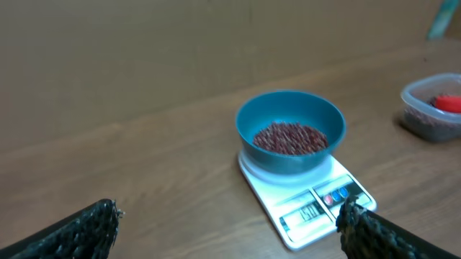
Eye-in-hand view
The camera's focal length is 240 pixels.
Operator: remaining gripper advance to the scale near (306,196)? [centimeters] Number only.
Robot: 20.6
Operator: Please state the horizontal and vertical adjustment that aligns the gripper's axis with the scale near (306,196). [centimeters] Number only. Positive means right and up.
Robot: [11.5, -17.6]
